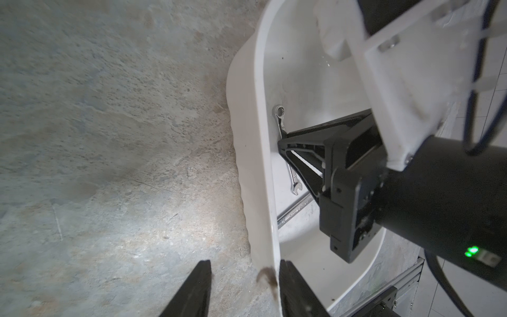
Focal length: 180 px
Input: Going by the picture from the wrist, should the gripper shift up or shift down to point at the small silver wrench?
Output: up
Input: Is the small silver wrench sitting left or right of the fingertips?
Output: right
Input: If the gripper moves 26 centimetres in the direction it points, is it still short of the small silver wrench, or not? (Y/N)
Output: N
